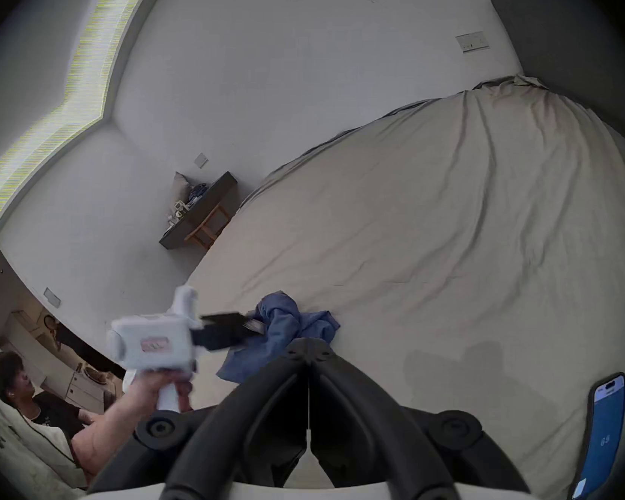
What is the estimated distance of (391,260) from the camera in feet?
1.228

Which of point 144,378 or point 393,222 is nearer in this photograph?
point 144,378

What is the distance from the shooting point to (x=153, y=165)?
1875 millimetres

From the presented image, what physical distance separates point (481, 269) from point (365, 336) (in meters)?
0.205

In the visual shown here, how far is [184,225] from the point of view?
4.839 ft

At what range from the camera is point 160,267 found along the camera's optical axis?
191.6 centimetres

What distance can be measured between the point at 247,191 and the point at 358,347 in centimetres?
183.4

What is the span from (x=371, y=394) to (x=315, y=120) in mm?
1438

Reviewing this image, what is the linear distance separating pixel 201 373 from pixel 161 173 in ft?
7.893

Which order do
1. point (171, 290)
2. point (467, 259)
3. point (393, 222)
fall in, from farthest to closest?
1. point (171, 290)
2. point (393, 222)
3. point (467, 259)

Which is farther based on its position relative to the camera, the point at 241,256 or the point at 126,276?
the point at 126,276

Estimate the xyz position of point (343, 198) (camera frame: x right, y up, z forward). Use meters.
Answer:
(0.095, 0.157, 0.640)

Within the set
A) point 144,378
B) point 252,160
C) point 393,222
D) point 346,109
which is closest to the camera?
point 144,378

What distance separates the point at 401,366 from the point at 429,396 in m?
0.057

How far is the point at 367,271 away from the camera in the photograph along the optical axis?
0.389m

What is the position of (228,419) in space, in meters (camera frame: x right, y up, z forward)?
(-0.025, -0.051, 0.047)

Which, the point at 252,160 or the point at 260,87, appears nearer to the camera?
the point at 260,87

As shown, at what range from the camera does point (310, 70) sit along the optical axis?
3.117 feet

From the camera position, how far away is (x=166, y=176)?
6.453ft

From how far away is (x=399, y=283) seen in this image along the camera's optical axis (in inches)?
13.02

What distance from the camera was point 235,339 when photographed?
28.7 centimetres

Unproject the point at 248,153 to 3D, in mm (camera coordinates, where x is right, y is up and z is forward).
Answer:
(-507, 768, 1535)

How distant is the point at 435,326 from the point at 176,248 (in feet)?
8.179
